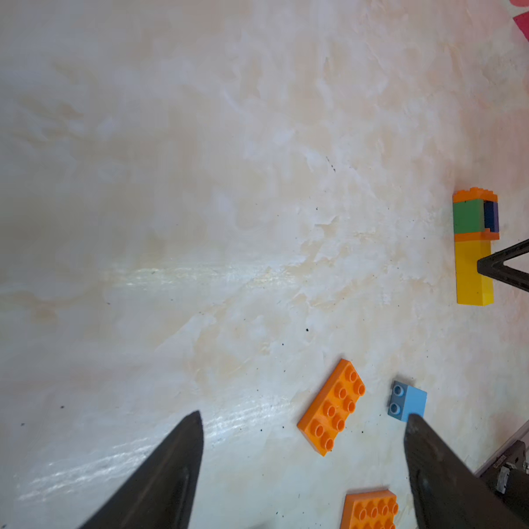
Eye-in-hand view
Where's the green brick at (x=469, y=223) relative to the claw, left or right? right
What's the distance from the claw tips to the small light blue plastic brick at (x=407, y=401)? Use centimetres. Leave out the unit. 23.6
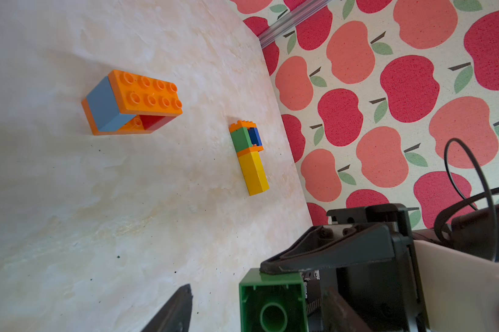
Where's the smooth light-blue block at (x=109, y=119) relative to the claw, left or right? left
What's the distance from the claw tips to the orange-topped block at (x=144, y=95)? Use centimetres. Leave out the unit. 18.2
